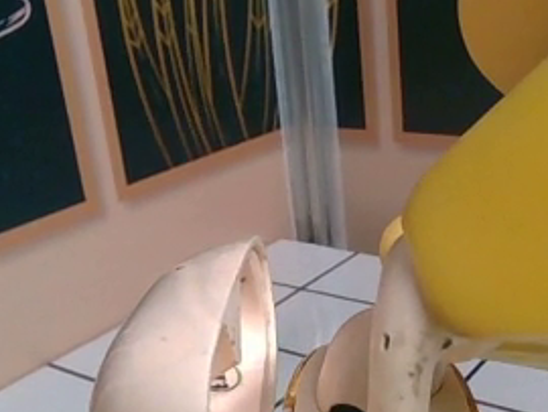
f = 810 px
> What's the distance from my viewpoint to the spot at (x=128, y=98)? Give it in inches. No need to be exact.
Its depth is about 27 in.
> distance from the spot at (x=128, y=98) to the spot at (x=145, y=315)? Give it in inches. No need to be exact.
That's roughly 24 in.
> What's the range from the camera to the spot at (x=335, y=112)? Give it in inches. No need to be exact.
That's 33 in.
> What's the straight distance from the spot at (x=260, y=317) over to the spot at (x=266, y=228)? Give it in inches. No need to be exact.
It's about 29 in.
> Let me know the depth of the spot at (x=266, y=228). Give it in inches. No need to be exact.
33 in from the camera.
